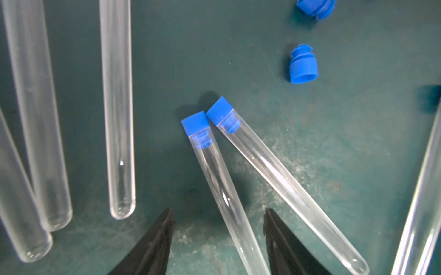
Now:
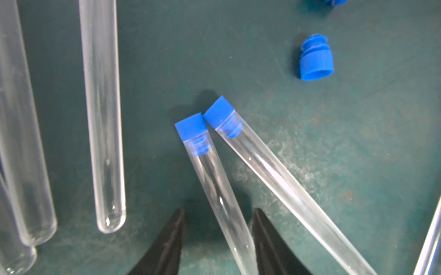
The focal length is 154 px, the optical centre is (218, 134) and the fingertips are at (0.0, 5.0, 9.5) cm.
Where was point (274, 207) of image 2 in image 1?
[269, 196]
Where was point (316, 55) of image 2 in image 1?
[303, 62]
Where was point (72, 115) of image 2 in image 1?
[89, 113]
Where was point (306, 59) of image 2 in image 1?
[294, 65]
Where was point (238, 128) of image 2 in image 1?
[236, 124]
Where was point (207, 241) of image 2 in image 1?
[209, 228]
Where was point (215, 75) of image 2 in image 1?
[216, 78]
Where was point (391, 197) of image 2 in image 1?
[373, 188]
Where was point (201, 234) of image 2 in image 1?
[203, 222]
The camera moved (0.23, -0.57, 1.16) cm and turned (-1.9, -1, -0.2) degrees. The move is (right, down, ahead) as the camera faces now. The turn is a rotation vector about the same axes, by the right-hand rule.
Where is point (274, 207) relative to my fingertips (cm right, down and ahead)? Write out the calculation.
Same point in image 1: (269, 196)
Lens distortion: small
Without the rotation = (269, 196) rotated by (1.9, 1, 0.2) degrees = (271, 191)
Parallax in y = 191 − 207 = -16 px
Pixels from centre = 191 − 134 = 57 px
Depth = (focal length × move down − pixels from centre × move ahead) ÷ parallax = (154 × (-0.57) − 57 × 1.16) ÷ (-16) = (-87.78 − 66.12) ÷ (-16) = -153.9 ÷ (-16) = 9.6 cm
Right of the camera ≈ 3.5 cm
Down from the camera ≈ 4.3 cm
Offset = (right, down, depth) − fingertips = (3.5, 4.3, 9.6) − (0.0, 5.0, 9.5) = (3.5, -0.7, 0.1) cm
Between the fingers? maybe
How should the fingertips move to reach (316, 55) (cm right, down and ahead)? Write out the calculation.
Same point in image 1: (303, 62)
Lens distortion: small
Without the rotation = (303, 62) rotated by (1.9, 1, 0.2) degrees = (308, 55)
Parallax in x = 308 − 316 = -8 px, too small to triangulate
Estimated depth ≈ 8.2 cm
Right of the camera ≈ 5.2 cm
Down from the camera ≈ -3.9 cm
Offset = (right, down, depth) − fingertips = (5.2, -3.9, 8.2) − (0.0, 5.0, 9.5) = (5.2, -8.9, -1.3) cm
Between the fingers? no
